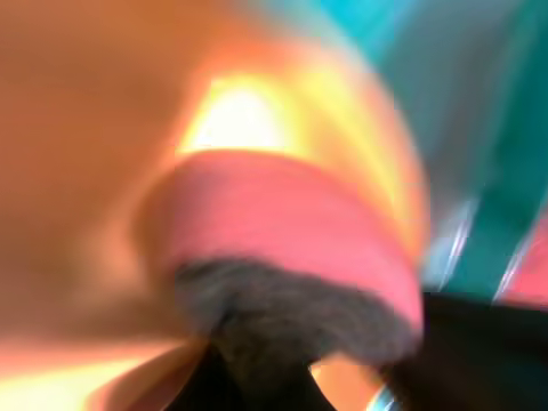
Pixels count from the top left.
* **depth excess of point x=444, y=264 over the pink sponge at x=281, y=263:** 60 mm.
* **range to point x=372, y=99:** 80 mm.
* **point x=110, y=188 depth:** 63 mm.
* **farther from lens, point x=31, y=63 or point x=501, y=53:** Point x=501, y=53.
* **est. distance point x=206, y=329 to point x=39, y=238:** 38 mm.
